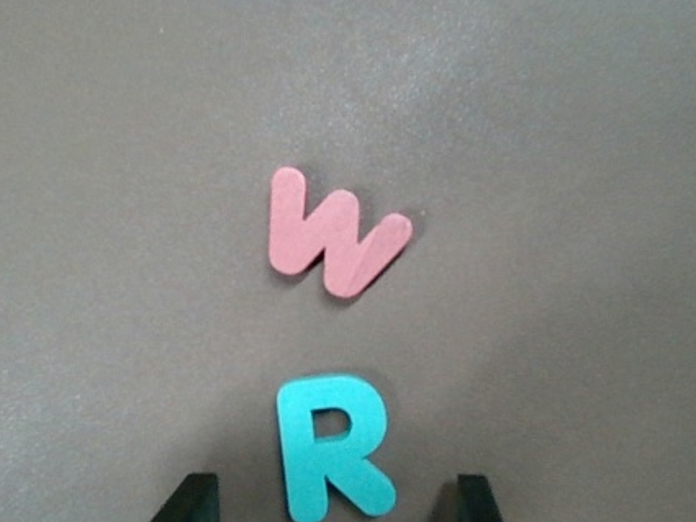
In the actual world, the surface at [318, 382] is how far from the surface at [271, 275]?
0.029 meters
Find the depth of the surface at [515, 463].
0.156 meters
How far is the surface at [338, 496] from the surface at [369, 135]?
0.090 meters
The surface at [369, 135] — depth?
0.160 meters
